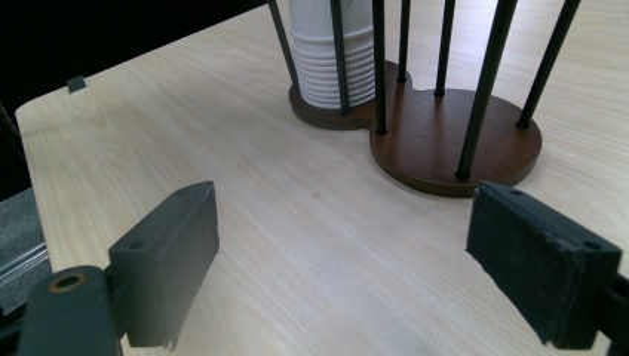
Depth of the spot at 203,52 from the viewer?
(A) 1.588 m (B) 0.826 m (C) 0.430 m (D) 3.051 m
C
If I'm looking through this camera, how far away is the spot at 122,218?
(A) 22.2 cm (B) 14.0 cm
A
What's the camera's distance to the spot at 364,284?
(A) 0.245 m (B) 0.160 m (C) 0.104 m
B
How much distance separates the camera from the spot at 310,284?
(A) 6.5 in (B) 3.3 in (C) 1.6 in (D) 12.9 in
A
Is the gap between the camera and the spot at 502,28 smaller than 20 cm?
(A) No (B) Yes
B
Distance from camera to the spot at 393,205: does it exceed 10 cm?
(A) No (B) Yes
B
